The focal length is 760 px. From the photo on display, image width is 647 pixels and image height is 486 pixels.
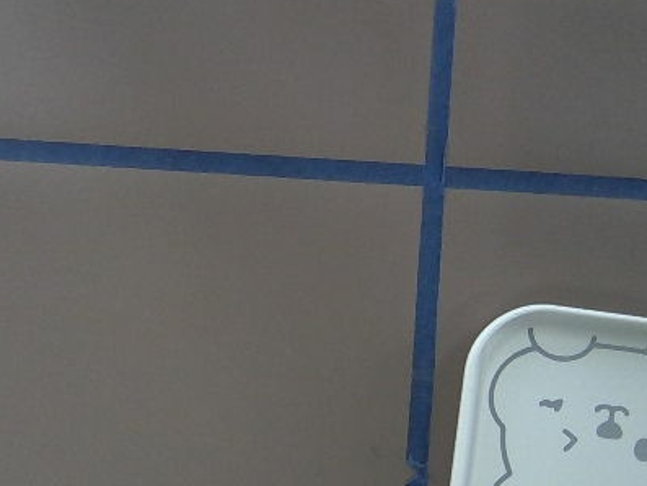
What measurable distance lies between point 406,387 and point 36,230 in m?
0.19

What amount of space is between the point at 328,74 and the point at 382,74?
2.5cm

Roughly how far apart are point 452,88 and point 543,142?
1.93 inches

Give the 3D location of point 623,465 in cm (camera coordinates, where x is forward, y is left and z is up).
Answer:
(35.3, -13.7, -10.2)

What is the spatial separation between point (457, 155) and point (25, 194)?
0.20m

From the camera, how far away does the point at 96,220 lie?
345 millimetres

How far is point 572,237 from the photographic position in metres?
0.36

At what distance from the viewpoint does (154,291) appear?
1.134 feet

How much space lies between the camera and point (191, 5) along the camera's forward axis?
352mm

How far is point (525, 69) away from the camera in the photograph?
36.1 centimetres

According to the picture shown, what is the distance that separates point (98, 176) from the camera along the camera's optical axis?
13.64 inches

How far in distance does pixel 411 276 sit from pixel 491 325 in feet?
0.14

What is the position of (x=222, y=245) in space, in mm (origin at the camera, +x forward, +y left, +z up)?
(349, 47, -1)

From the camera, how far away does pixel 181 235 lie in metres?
0.35

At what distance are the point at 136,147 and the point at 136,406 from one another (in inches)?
4.72

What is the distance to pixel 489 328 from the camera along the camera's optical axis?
345 millimetres

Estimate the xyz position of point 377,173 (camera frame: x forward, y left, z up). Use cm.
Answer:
(35.4, -2.5, 3.2)

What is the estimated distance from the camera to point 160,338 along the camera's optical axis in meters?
0.34
